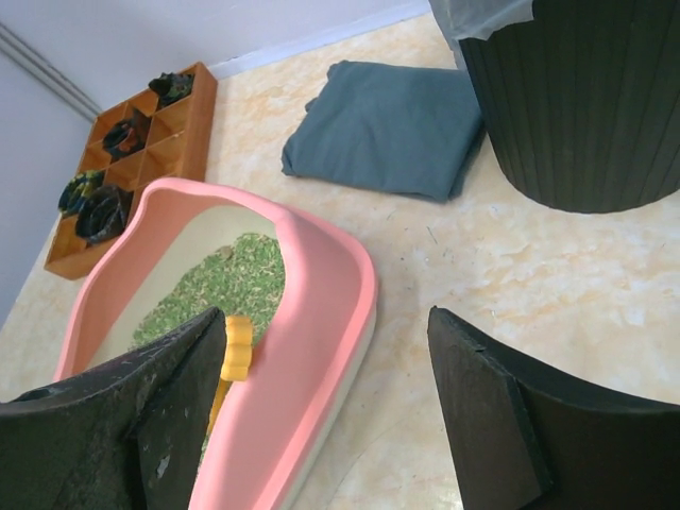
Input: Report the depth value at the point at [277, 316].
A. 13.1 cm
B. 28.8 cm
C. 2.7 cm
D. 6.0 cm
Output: B. 28.8 cm
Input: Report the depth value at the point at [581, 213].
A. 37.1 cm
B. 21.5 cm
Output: A. 37.1 cm
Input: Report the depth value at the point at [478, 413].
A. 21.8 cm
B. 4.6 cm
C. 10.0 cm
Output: C. 10.0 cm
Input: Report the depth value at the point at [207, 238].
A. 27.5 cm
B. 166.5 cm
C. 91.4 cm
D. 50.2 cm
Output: D. 50.2 cm
